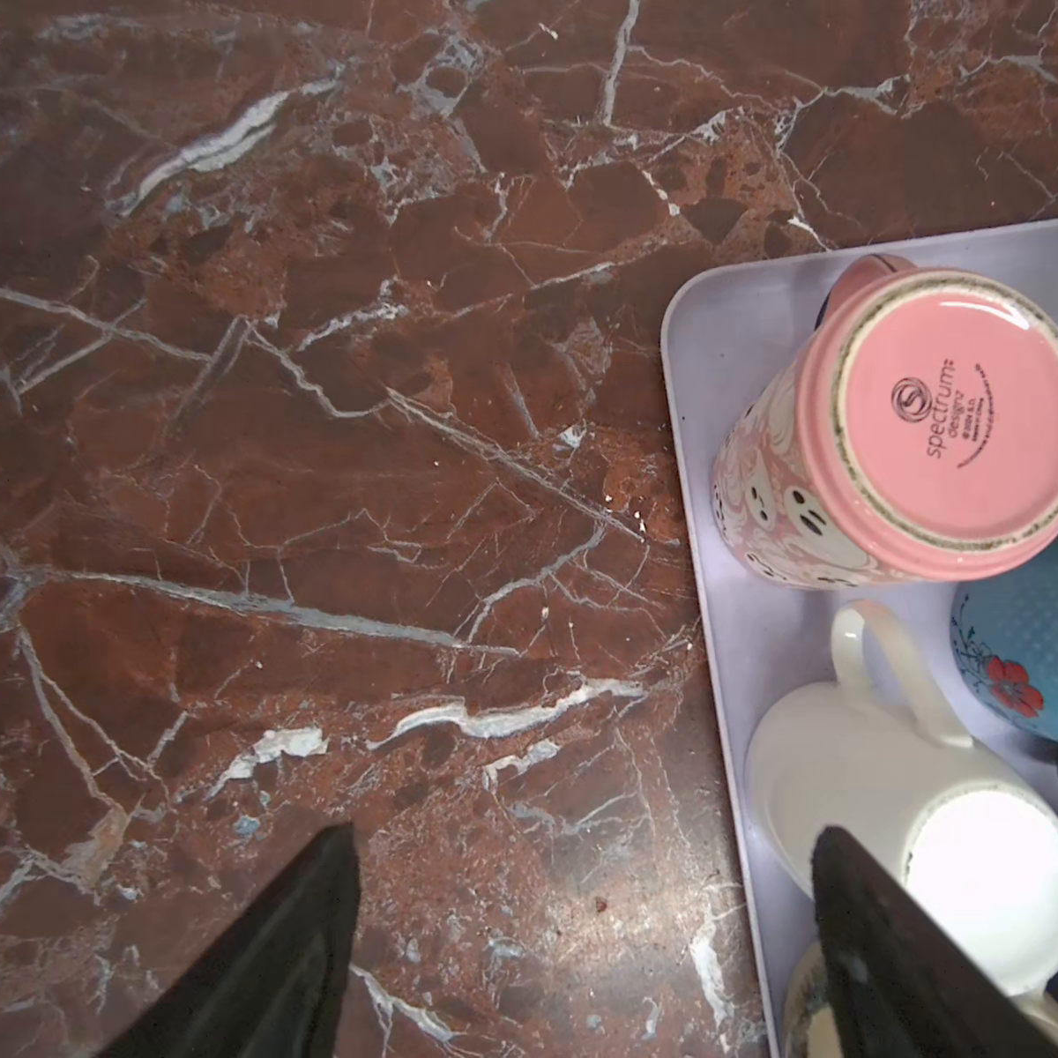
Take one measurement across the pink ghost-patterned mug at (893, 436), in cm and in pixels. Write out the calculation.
Actual span: about 8.3 cm
Edge pixels: (791, 364), (1046, 544)
Apparent span = sqrt((1046 - 791)^2 + (544 - 364)^2) = 312 px
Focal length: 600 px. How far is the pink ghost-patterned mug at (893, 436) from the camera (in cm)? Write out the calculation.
Depth = focal length * actual span / apparent span = 600 * 8.3 / 312 = 16.0 cm
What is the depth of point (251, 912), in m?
0.075
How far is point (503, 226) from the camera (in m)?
0.297
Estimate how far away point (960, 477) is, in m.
0.166
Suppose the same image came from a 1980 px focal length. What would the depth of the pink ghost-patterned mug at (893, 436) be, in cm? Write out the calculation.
Depth = focal length * actual span / apparent span = 1980 * 8.3 / 312 = 52.7 cm
